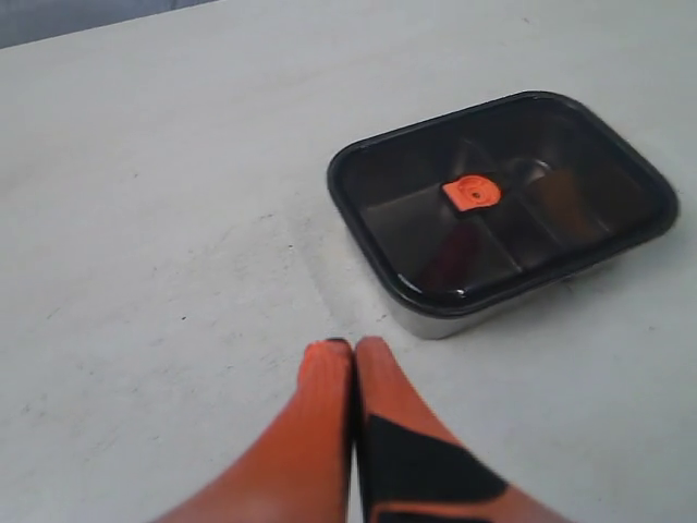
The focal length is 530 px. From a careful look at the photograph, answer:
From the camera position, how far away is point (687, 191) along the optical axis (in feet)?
1.514

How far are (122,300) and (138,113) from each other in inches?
7.87

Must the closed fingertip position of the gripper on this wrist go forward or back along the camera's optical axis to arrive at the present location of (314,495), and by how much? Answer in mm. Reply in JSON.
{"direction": "back", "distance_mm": 56}

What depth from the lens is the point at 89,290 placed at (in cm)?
39.0

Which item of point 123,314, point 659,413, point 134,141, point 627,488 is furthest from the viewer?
point 134,141

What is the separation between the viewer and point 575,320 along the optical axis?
38.4 cm

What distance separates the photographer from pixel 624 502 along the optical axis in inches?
12.33

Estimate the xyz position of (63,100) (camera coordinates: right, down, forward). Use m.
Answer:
(-0.266, -0.128, 0.510)

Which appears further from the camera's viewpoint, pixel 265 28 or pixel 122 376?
pixel 265 28

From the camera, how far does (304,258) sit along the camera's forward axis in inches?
16.16

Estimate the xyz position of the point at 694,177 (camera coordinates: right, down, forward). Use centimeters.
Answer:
(30.3, -5.2, 47.2)

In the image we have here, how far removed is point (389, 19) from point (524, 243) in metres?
0.345

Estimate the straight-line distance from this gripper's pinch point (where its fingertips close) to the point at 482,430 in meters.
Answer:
0.248

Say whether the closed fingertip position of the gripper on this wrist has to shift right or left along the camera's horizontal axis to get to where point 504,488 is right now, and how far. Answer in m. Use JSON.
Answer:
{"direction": "right", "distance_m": 0.017}

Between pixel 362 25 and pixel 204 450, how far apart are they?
467mm

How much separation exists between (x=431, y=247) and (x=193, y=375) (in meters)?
0.189

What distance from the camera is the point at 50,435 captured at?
12.98 inches

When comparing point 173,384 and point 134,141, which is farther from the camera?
point 134,141

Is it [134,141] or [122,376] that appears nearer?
[122,376]

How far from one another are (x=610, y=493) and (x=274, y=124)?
382 mm

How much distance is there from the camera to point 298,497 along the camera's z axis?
0.063 m

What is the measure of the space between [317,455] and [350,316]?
0.310 meters

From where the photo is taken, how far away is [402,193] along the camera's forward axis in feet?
1.424

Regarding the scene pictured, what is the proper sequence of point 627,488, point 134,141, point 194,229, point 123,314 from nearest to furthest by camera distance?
point 627,488, point 123,314, point 194,229, point 134,141

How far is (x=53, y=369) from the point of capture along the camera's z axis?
35.4cm

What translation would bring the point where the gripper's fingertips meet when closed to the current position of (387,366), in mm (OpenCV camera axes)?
(6, -8, -19)

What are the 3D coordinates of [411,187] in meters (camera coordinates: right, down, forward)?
(0.053, -0.040, 0.436)
